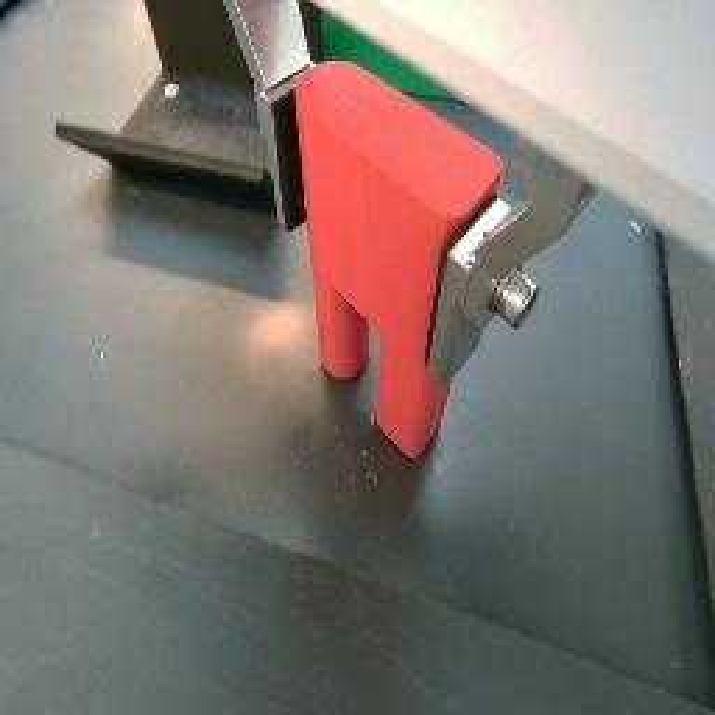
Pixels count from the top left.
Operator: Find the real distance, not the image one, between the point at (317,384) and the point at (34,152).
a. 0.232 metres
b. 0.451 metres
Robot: a
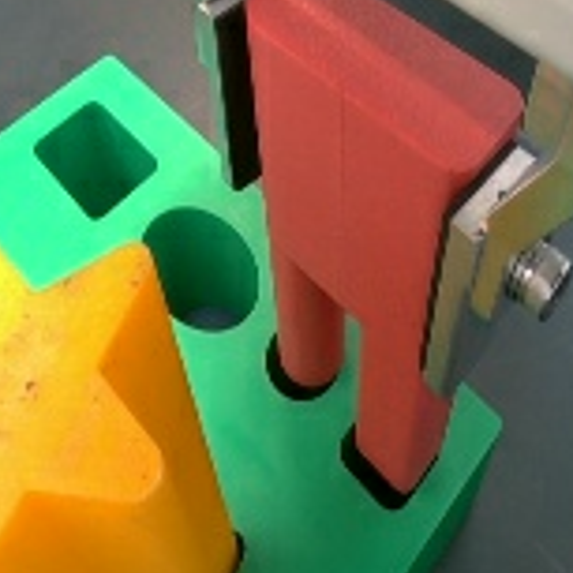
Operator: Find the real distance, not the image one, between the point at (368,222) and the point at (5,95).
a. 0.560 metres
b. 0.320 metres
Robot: b
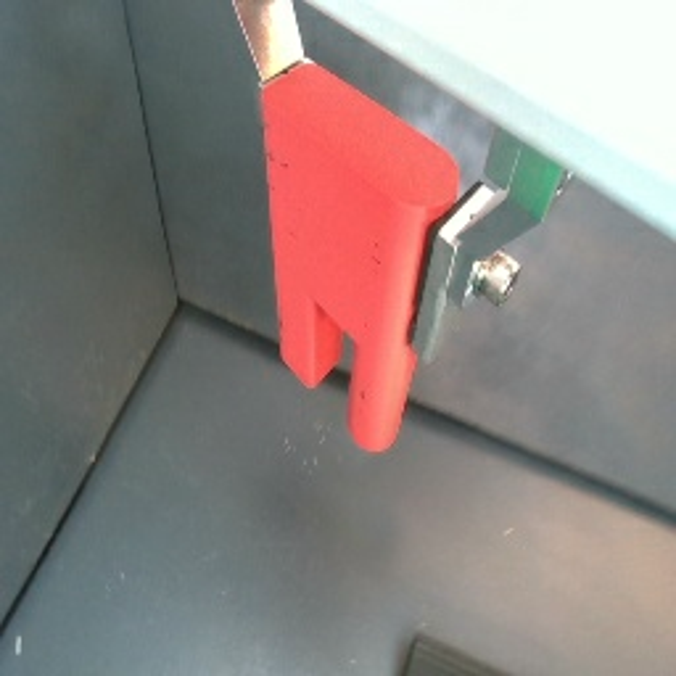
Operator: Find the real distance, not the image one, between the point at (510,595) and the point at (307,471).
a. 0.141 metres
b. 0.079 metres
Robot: a
